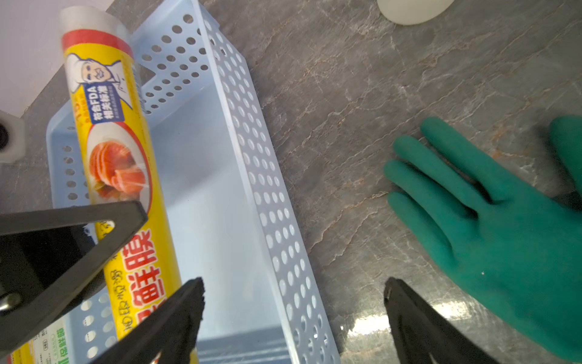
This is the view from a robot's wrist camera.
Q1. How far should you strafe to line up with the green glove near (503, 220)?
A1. Right 0.136 m

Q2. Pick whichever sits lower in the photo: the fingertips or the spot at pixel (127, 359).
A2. The spot at pixel (127, 359)

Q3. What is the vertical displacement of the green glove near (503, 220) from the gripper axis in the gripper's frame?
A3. Up 0.006 m

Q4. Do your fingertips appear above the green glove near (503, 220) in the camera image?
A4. No

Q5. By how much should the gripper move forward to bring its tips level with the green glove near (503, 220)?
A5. 0.045 m

